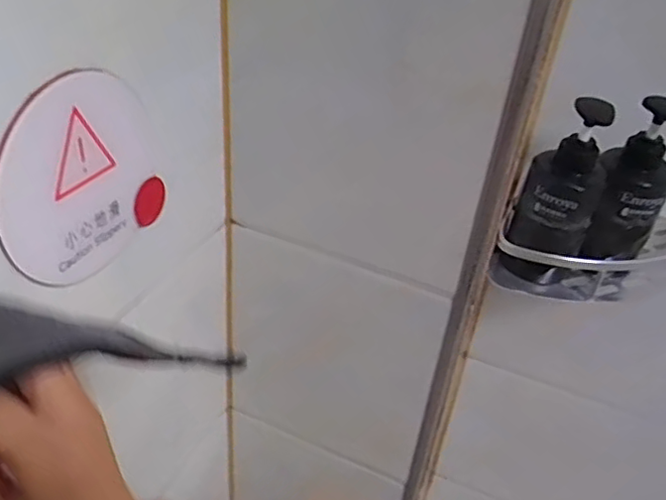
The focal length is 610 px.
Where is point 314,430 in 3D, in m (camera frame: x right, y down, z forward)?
(-0.023, 0.229, 0.781)

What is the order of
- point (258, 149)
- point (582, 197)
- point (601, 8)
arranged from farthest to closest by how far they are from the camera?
point (258, 149), point (582, 197), point (601, 8)

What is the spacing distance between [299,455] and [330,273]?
11.52 inches

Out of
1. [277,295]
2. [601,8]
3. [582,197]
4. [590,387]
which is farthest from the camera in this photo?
[590,387]

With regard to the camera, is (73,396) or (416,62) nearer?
(73,396)

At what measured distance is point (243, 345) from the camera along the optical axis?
2.466 feet

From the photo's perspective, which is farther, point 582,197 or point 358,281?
point 358,281

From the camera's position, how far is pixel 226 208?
640 mm

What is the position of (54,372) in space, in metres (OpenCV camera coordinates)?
(-0.130, 0.057, 0.286)

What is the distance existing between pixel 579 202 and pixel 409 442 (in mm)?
358

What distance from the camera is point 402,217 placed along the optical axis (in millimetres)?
566

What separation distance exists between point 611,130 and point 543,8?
219 mm

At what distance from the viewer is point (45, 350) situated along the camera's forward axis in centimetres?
28.1

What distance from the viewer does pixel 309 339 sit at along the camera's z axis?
71.6cm

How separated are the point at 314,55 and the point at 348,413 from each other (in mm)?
431

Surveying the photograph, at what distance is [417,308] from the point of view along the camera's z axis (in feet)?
2.012

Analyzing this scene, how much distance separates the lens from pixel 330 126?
1.859 ft

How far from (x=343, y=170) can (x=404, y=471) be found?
405 mm

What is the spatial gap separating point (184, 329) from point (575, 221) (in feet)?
1.467

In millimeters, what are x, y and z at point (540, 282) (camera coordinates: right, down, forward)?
(208, 32, 614)

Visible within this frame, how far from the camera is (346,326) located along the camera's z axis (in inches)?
26.96

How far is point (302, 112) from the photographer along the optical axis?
570 mm

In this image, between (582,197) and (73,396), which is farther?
(582,197)
